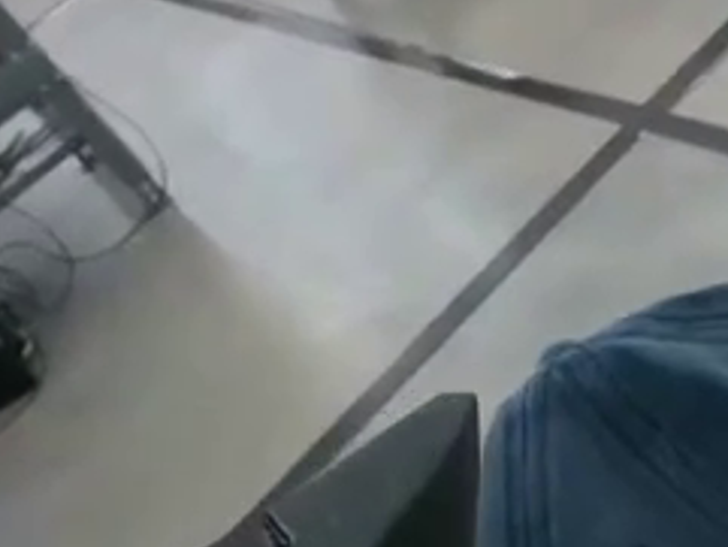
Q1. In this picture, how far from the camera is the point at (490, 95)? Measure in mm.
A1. Roughly 2547 mm from the viewpoint.

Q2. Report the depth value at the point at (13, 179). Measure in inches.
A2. That's 118.4 in.

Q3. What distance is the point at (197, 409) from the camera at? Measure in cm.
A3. The depth is 224.7 cm.

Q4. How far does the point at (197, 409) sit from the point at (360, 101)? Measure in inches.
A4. Somewhere around 41.7 in.

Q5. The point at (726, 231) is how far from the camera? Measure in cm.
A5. It's roughly 177.8 cm from the lens.

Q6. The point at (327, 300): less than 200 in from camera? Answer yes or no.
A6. Yes

